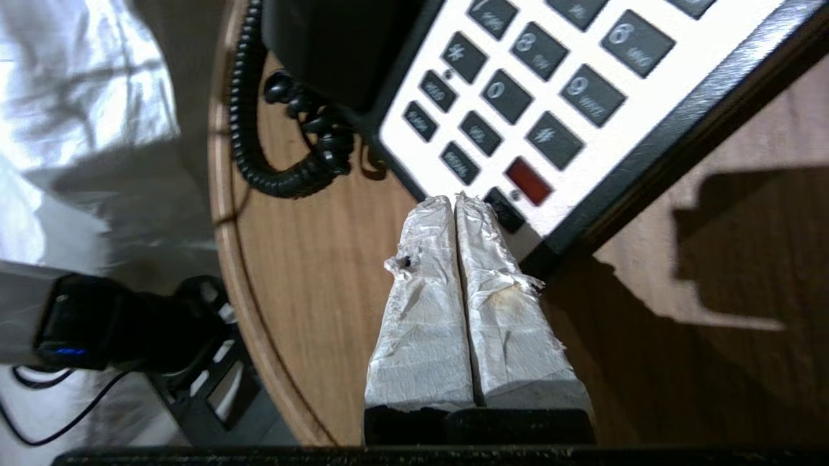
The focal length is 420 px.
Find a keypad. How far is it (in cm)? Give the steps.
Location: (637, 43)
Opposite edges: (614, 25), (659, 60)
Size in the image = sqrt((659 - 614)^2 + (60 - 25)^2) = 57 px
True size: about 1.4 cm
Depth = focal length * true size / size in the image = 420 * 1.4 / 57 = 10.3 cm
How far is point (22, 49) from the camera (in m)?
0.346
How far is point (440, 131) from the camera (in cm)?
14.5
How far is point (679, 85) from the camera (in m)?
0.097
